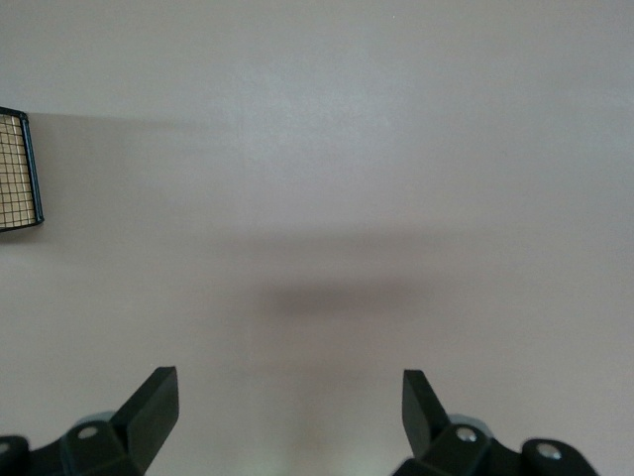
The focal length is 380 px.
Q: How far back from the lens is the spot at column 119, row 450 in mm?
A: About 109 millimetres
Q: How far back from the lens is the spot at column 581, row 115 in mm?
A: About 532 millimetres
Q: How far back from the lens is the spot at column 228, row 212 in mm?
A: About 556 millimetres
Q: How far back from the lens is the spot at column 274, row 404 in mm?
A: About 615 millimetres
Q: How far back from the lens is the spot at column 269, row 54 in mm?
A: About 517 millimetres
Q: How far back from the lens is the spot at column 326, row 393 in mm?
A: About 611 millimetres
